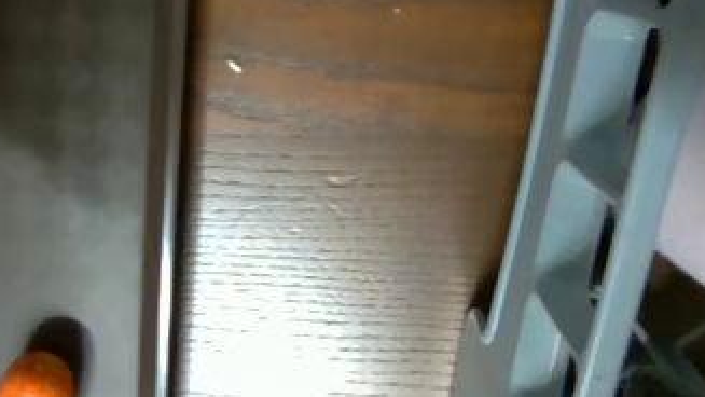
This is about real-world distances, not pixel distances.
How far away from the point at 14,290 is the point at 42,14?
11.1cm

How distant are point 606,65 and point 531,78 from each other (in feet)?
0.213

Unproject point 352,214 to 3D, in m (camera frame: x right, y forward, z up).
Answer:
(0.000, 0.263, -0.006)

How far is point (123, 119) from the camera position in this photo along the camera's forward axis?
249mm

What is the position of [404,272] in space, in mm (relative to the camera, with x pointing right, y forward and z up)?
(19, 270, -28)

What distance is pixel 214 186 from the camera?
10.23 inches

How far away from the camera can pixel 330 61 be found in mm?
244

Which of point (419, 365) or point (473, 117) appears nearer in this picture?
point (473, 117)

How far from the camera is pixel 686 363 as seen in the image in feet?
0.796

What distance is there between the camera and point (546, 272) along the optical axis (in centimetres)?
20.2

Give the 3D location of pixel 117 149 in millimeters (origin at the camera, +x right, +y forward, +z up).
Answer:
(-87, 252, 18)

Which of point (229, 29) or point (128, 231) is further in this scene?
point (128, 231)

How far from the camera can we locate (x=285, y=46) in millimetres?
242

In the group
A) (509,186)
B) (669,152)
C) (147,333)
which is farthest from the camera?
(147,333)

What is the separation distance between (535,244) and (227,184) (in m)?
0.115

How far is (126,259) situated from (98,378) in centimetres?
5.6

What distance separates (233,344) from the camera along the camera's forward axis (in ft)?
0.926

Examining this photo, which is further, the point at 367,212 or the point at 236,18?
the point at 367,212

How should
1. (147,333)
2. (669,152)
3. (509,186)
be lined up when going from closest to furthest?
(669,152) < (509,186) < (147,333)

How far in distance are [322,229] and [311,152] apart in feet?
0.100

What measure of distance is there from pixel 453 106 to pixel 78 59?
134 mm

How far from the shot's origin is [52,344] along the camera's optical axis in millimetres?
280

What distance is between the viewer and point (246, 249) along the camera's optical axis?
0.268 metres
